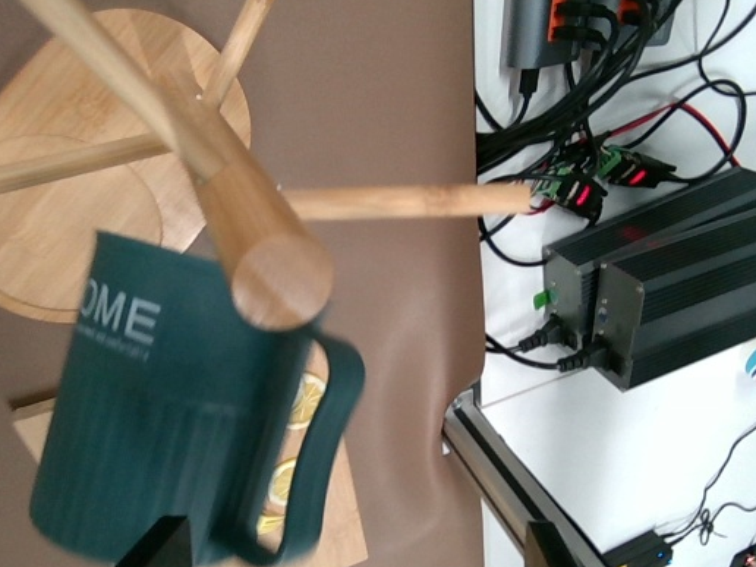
You point straight at the handle at [346, 367] after moving 0.5 cm left and 5.1 cm up.
With the gripper as reference, the cup at [176, 396] sits to the left.
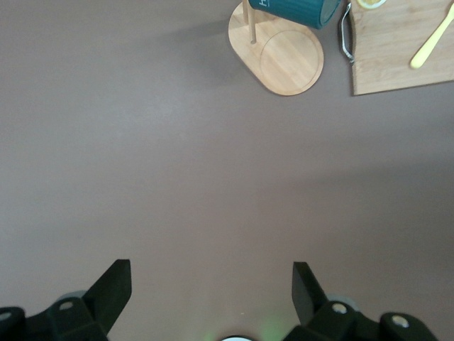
You point straight at the small teal cylindrical cup at [313, 13] after moving 10.6 cm right and 23.0 cm up.
